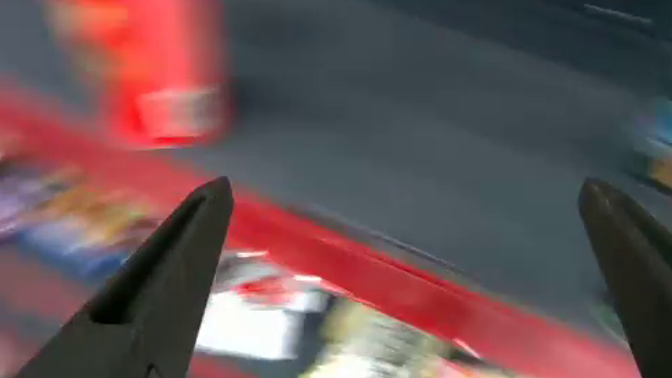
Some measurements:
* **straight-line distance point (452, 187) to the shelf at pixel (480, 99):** 11.7 centimeters
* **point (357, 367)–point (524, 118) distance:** 41.3 centimeters
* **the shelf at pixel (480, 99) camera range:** 39.3 centimeters
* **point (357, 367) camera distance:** 61.9 centimeters
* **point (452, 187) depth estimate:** 31.6 centimeters
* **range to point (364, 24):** 45.8 centimeters
